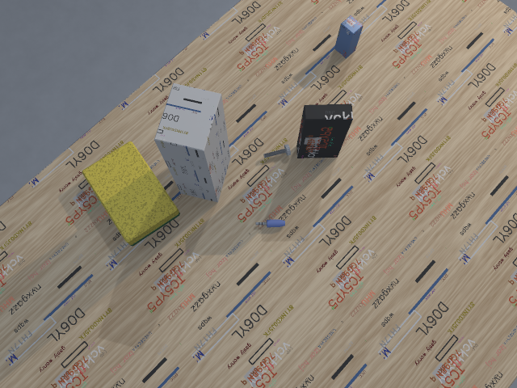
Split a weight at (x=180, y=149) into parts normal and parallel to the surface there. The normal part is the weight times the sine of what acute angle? around 0°
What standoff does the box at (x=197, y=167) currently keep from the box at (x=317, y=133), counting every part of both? around 8.7 cm
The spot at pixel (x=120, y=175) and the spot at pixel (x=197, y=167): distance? around 14.3 cm
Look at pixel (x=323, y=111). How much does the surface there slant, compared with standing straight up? around 90°
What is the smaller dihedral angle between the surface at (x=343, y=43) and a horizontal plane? around 90°
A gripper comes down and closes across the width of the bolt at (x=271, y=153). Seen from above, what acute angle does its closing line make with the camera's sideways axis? around 74°
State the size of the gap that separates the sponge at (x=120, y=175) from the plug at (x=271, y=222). around 9.6 cm
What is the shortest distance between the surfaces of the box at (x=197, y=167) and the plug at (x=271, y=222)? around 5.5 cm
